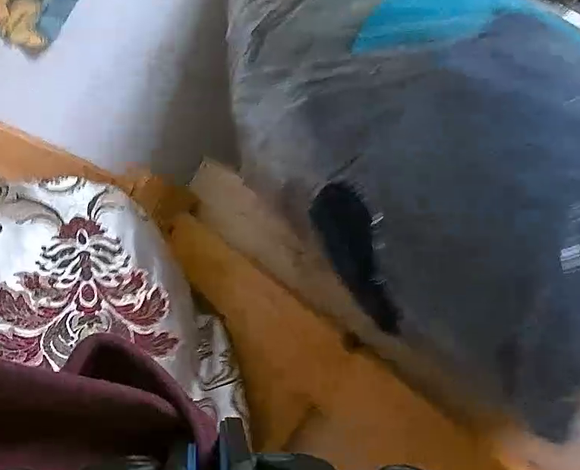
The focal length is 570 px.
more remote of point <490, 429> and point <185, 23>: Point <185, 23>
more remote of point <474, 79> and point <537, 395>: Point <474, 79>
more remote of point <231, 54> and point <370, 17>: Point <231, 54>
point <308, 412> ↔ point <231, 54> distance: 34.7 cm
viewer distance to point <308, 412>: 41.0 cm
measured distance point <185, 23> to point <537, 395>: 59.5 cm
